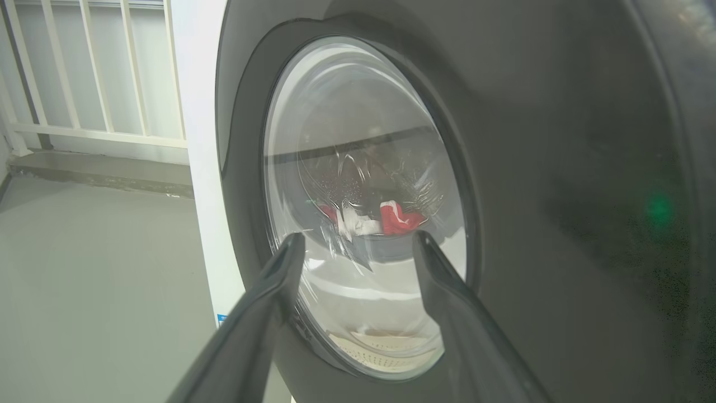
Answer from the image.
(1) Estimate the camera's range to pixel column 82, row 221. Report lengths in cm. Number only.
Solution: 109.1
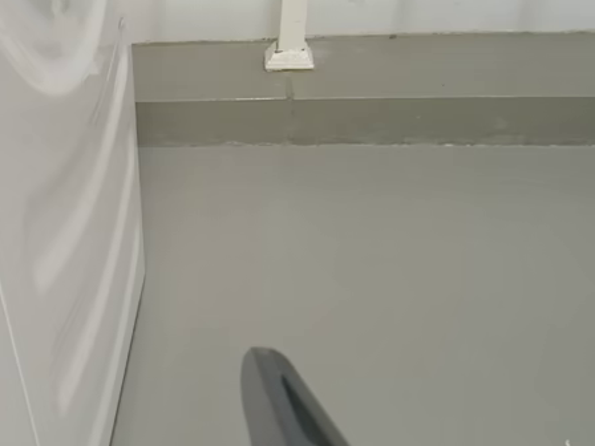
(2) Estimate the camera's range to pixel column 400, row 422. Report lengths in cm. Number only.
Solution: 63.5
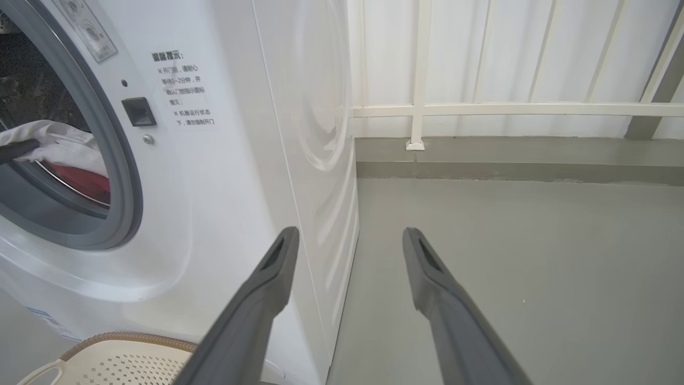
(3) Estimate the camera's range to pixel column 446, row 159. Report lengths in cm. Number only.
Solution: 102.9
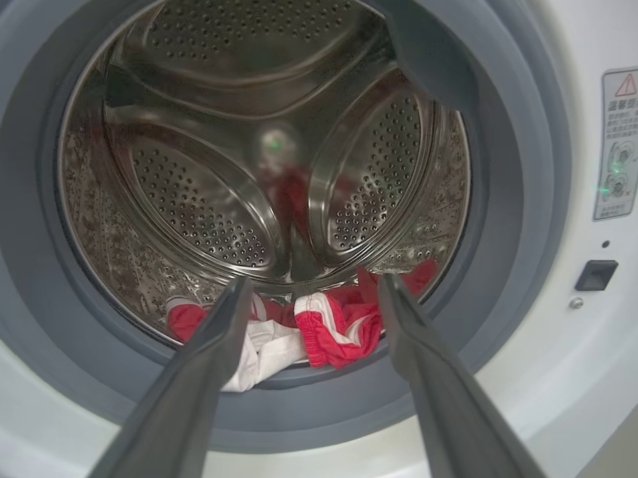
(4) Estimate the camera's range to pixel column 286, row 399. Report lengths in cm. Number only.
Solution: 28.1
